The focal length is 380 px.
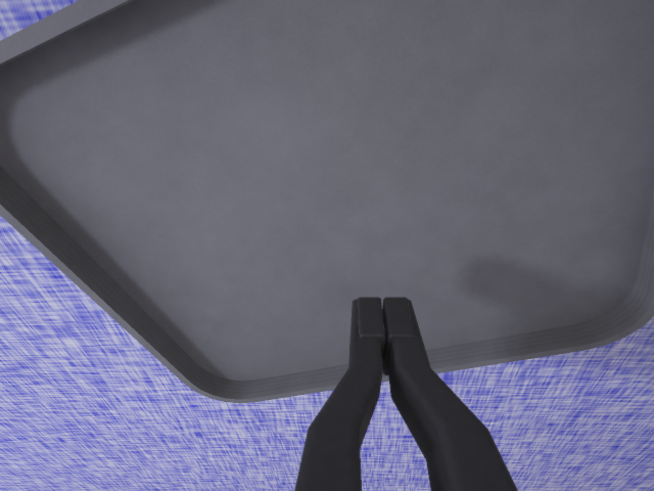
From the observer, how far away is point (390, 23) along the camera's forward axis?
0.12 meters

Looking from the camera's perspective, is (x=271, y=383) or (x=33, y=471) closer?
(x=271, y=383)

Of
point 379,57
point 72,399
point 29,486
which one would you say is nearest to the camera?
point 379,57

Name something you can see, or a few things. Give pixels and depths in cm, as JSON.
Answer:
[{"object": "tray", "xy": [338, 176], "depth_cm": 16.1}]

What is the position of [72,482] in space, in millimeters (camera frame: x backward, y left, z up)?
(-419, 281, -260)

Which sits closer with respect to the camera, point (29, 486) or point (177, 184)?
point (177, 184)

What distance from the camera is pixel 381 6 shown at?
121mm

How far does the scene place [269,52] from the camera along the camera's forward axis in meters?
0.13

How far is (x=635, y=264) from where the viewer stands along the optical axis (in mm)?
185

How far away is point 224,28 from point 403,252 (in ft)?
0.39

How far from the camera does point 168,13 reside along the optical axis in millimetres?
125

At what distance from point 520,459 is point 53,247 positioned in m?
0.39

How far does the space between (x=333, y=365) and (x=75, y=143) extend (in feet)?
0.61

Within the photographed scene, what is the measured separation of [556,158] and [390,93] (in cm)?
7.2

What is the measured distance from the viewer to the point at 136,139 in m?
0.15

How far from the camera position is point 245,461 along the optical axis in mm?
365

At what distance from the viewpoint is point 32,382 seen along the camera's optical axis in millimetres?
285

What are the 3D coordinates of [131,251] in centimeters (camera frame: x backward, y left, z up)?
(-19.3, 9.9, -0.3)
